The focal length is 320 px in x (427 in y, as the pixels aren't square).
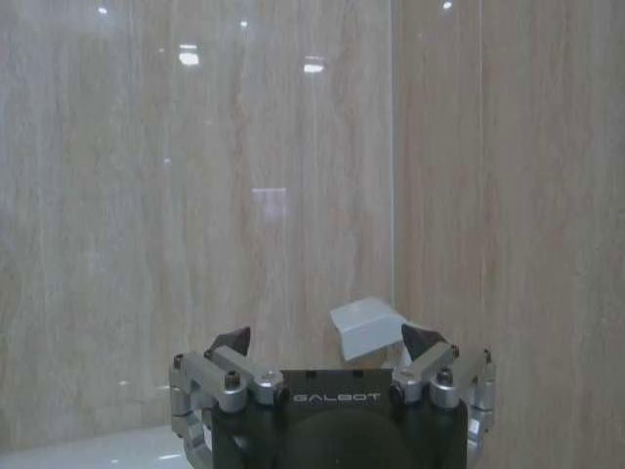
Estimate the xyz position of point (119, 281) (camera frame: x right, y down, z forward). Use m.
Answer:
(-0.336, 0.053, 0.542)

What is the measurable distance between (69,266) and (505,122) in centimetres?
66.5

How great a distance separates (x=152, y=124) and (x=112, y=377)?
0.333m

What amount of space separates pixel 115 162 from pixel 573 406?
66.4 cm

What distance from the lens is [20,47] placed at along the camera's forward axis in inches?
20.45

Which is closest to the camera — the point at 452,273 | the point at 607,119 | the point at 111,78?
the point at 607,119

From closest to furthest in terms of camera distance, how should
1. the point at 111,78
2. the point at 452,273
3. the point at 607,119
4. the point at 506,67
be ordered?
the point at 607,119 → the point at 506,67 → the point at 452,273 → the point at 111,78

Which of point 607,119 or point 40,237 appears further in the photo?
point 40,237

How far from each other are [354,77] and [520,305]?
438 mm

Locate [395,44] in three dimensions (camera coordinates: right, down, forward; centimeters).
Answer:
(16.1, -29.6, 63.9)

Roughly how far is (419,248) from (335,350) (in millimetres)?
214

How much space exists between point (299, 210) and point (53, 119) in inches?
16.65

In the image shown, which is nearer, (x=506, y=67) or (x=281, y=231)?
(x=506, y=67)

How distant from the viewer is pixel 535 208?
1.101 feet

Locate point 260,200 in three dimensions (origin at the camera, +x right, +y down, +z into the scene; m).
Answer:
(-0.103, -0.056, 0.590)

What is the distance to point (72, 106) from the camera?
1.723 feet

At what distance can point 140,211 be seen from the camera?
21.50 inches

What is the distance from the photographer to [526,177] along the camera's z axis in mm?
346

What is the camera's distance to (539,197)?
1.085ft

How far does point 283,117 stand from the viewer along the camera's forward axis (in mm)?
601

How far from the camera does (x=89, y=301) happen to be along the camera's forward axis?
53.3 centimetres

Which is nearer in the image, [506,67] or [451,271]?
[506,67]

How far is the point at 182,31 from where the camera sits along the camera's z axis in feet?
1.853
